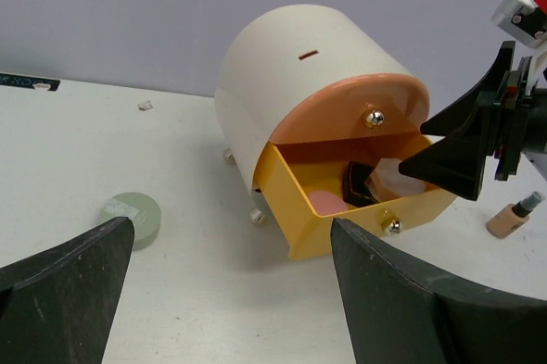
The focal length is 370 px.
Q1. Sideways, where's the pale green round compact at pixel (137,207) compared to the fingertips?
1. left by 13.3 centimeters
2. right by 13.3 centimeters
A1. 1.

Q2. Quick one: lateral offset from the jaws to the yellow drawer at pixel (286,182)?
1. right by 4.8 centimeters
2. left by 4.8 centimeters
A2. 1.

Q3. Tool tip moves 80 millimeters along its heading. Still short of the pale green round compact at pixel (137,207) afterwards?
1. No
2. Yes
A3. 2.

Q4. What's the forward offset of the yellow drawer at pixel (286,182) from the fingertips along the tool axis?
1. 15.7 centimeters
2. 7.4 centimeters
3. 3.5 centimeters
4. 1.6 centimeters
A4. 1.

